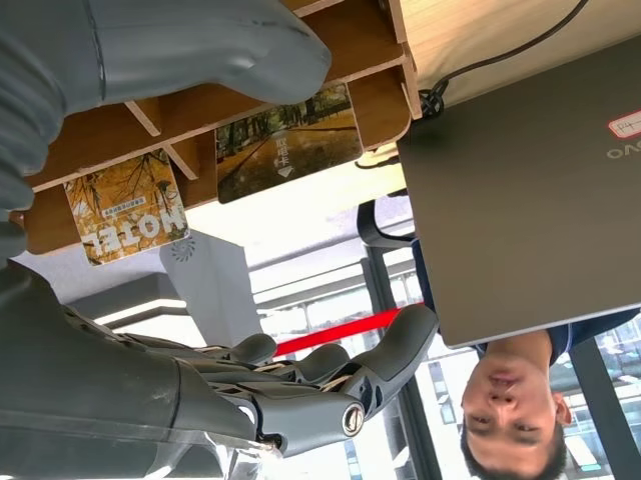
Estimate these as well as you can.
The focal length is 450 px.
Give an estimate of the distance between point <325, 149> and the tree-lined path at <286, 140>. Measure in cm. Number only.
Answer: 1.6
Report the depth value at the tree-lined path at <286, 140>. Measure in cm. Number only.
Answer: 16.7
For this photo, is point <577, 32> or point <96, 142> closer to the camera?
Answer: point <96, 142>
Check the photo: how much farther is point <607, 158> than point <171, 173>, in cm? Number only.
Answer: 13.5
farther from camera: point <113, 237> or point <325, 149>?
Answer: point <113, 237>
